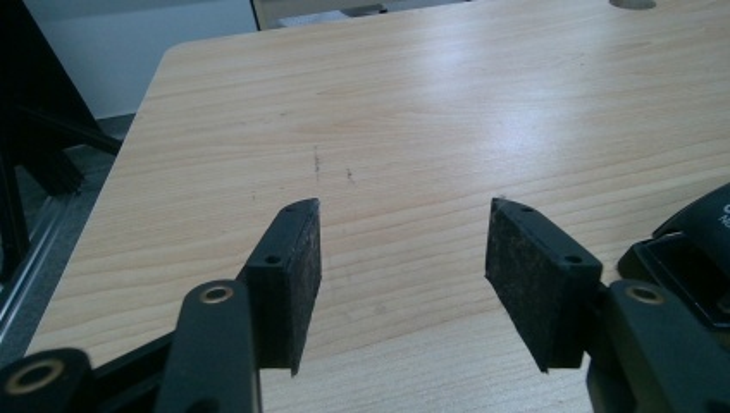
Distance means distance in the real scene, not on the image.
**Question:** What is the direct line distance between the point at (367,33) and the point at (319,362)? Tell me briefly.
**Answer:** roughly 14.8 inches

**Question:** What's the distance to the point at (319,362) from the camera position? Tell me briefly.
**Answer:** 6.4 inches, roughly.

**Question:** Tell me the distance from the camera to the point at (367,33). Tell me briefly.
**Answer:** Approximately 16.8 inches.

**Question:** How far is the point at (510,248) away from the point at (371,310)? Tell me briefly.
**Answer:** Around 4.0 inches, point to point.

